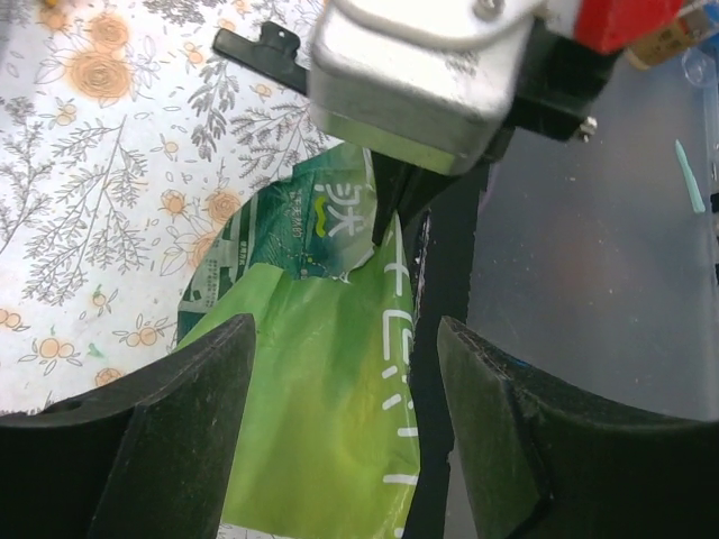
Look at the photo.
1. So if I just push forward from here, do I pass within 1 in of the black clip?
no
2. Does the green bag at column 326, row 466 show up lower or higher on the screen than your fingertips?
lower
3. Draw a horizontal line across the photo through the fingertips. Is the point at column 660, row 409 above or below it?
below
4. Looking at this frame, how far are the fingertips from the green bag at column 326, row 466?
about 3.1 in
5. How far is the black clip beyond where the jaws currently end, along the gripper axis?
about 12.8 in
